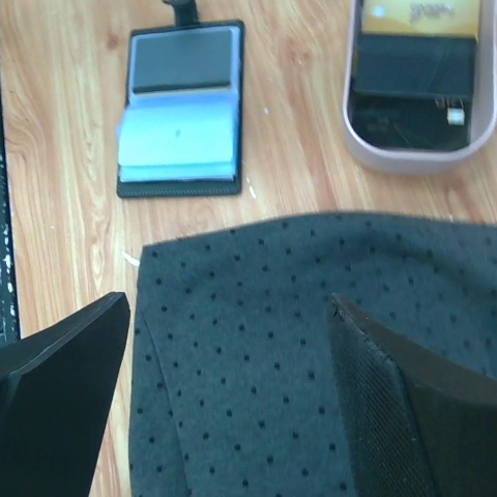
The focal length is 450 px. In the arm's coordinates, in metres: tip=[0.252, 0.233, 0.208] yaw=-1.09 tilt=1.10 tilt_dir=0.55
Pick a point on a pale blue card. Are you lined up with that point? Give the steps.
Pale blue card: pixel (176, 140)
Going straight down, the gripper lands at: (261, 327)
Gap right in the picture ≈ -0.068 m
Gap up in the picture ≈ 0.148 m
Picture right, in the arm's axes = (cos(yaw), sin(yaw)) = (cos(-1.09), sin(-1.09)) = (0.462, -0.887)
Picture up, in the arm's axes = (-sin(yaw), cos(yaw)) = (0.887, 0.462)
Move = gap right · picture right + gap up · picture up = -0.068 · (0.462, -0.887) + 0.148 · (0.887, 0.462) = (0.100, 0.129) m
New position = tip + move = (0.252, 0.233) + (0.100, 0.129) = (0.352, 0.362) m
Length of the move = √(0.100² + 0.129²) = 0.163 m
Lined up (within 0.02 m)? 0.163 ≥ 0.02, so no
